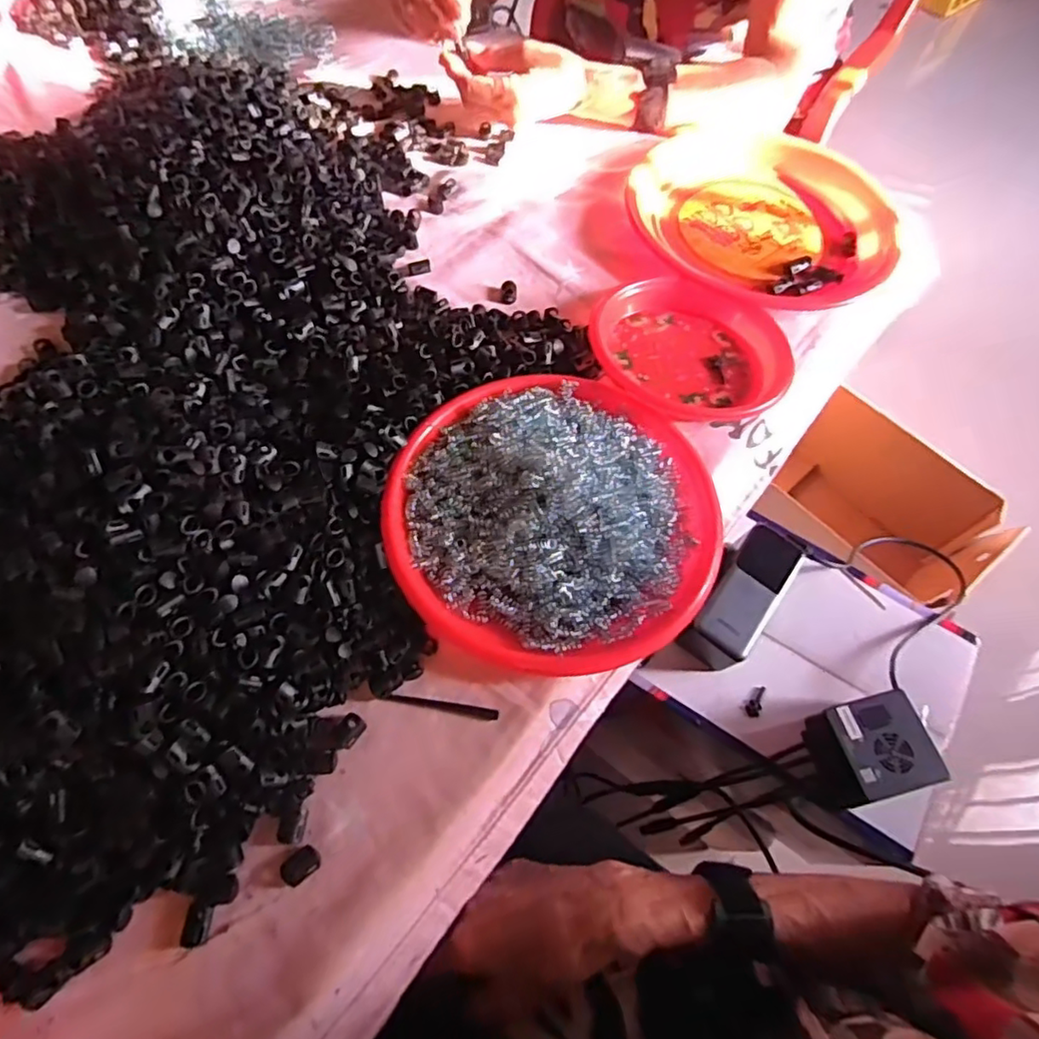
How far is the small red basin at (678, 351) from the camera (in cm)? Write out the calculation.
Endpoints: (591, 317), (787, 390)
Physical size ~ 17.6 cm
Size in the image = sqrt((787 - 591)**2 + (390 - 317)**2) = 209 px
Focal length ~ 620 px
Distance = focal length * physical size / size in the image = 620 * 17.6 / 209 = 52.2 cm
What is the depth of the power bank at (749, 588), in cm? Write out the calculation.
Endpoints: (781, 534), (703, 664)
Physical size ~ 14.1 cm
Size in the image = sqrt((781 - 703)**2 + (664 - 534)**2) = 152 px
Distance = focal length * physical size / size in the image = 620 * 14.1 / 152 = 57.5 cm
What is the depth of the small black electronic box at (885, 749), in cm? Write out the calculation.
Endpoints: (807, 797), (943, 758)
Physical size ~ 11.7 cm
Size in the image = sqrt((943 - 807)**2 + (797 - 758)**2) = 141 px
Distance = focal length * physical size / size in the image = 620 * 11.7 / 141 = 51.4 cm
